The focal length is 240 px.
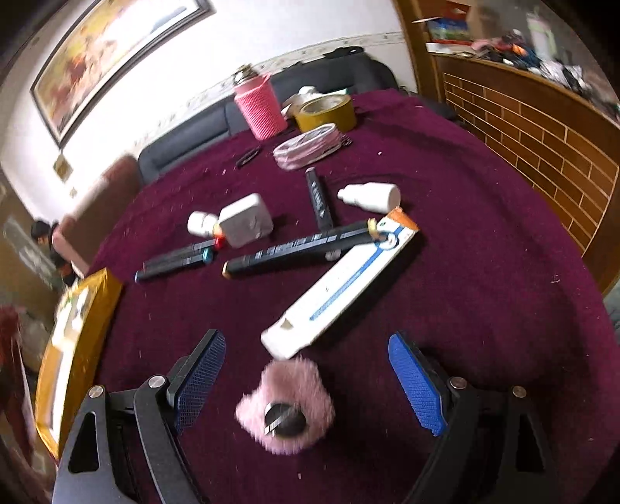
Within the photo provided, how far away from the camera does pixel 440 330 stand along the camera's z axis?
13.1 cm

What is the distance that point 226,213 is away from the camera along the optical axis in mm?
229

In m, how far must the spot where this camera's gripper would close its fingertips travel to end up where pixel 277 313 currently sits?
0.059

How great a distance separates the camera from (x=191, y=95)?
4.016 feet

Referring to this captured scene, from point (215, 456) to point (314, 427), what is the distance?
0.088 m

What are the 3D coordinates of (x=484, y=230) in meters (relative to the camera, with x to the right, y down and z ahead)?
(0.152, -0.032, 0.159)

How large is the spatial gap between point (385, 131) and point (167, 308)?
388mm

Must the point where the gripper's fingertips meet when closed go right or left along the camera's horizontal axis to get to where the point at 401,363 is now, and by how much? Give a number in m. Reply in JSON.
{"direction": "right", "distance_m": 0.041}

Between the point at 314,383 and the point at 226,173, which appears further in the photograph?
the point at 226,173

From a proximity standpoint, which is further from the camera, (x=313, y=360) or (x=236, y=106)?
(x=236, y=106)

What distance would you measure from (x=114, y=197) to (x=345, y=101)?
171.9 centimetres

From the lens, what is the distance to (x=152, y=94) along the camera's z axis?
113.1 cm

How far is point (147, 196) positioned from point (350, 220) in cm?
66.0

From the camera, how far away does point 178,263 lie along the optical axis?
0.258 metres

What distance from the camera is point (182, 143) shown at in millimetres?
1277

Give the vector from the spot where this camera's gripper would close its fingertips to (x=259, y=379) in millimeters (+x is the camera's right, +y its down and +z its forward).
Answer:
(-34, 43, 24)

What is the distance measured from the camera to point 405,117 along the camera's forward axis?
12.50 inches

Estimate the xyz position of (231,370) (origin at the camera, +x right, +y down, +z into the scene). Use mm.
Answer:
(-58, 79, 164)

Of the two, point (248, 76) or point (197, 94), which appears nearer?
point (248, 76)

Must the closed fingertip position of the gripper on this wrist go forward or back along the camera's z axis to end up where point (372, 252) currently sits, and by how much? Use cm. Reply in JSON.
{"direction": "forward", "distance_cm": 3.7}

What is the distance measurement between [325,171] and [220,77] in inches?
62.42

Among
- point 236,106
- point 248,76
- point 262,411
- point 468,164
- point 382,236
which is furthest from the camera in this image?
point 236,106

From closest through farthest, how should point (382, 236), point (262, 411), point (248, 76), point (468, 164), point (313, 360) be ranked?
point (262, 411)
point (313, 360)
point (382, 236)
point (468, 164)
point (248, 76)

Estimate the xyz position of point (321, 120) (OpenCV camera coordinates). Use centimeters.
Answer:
(2.5, -24.3, 34.0)

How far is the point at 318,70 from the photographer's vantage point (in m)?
1.064

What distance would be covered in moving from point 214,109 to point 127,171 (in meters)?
0.873

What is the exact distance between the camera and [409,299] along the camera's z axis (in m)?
0.153
